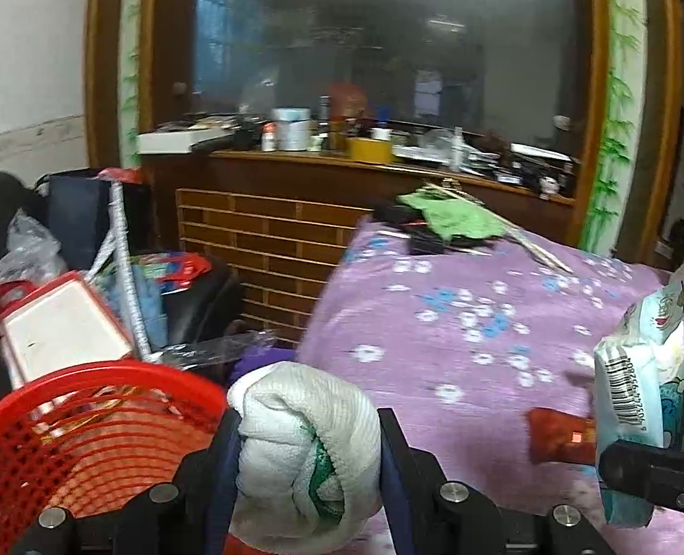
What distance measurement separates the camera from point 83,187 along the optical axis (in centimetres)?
80.4

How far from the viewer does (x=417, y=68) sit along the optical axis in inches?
36.31

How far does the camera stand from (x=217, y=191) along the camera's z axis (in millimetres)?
997

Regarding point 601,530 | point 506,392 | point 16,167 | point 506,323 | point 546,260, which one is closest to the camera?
point 601,530

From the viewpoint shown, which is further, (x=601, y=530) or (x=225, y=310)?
(x=225, y=310)

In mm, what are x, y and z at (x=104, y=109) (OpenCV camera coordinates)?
(-779, -598, 1030)

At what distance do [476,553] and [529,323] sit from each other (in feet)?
1.36

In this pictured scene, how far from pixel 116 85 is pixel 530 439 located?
4.774ft

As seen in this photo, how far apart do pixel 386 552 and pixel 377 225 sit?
555 mm

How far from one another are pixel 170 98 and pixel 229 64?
0.699 ft

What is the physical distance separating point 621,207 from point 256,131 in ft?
3.59

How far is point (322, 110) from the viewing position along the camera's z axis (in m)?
0.98

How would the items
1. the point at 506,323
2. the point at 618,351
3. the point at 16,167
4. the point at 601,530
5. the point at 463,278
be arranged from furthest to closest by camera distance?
the point at 16,167, the point at 463,278, the point at 506,323, the point at 601,530, the point at 618,351

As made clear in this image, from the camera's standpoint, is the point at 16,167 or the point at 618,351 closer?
the point at 618,351

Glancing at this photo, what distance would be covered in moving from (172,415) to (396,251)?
0.40m

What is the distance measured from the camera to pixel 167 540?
0.184ft

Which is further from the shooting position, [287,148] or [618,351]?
[287,148]

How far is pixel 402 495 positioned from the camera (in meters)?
0.07

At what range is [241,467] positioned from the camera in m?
0.09

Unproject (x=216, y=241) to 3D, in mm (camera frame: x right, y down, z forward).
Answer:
(-357, -109, 1061)

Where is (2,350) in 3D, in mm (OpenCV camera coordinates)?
(-646, 120, 512)

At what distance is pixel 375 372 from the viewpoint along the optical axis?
0.31 metres

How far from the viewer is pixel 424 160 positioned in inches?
35.44
